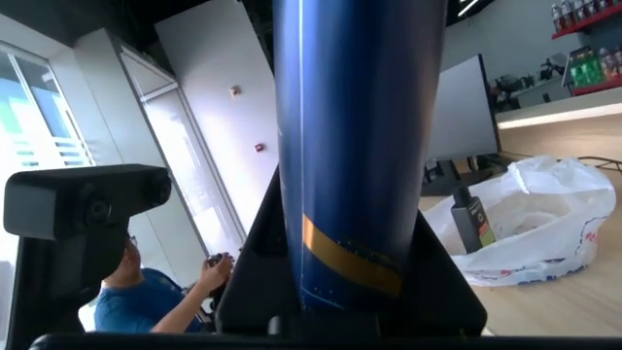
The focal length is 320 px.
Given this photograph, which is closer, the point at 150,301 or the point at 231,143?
the point at 150,301

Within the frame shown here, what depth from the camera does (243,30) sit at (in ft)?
12.200

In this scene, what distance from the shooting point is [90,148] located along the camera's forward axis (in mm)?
2519

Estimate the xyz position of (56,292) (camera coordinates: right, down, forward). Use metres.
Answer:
(-0.169, 0.077, 0.210)

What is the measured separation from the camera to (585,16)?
1760 millimetres

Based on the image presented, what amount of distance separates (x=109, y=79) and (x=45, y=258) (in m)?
2.819

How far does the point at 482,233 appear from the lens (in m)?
0.599

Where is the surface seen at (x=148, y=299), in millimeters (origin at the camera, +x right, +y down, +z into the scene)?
(-665, 509, 1303)

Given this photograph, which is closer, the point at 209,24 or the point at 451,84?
the point at 451,84

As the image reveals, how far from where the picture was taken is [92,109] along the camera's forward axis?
2498mm

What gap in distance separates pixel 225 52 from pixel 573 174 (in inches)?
151.00

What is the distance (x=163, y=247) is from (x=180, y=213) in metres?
0.319

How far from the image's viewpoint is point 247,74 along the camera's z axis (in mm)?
3766

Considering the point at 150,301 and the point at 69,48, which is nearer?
the point at 150,301

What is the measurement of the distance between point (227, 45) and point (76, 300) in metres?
3.962

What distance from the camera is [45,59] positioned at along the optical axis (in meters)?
2.475

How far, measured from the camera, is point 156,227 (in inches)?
102.07

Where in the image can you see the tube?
(360, 146)
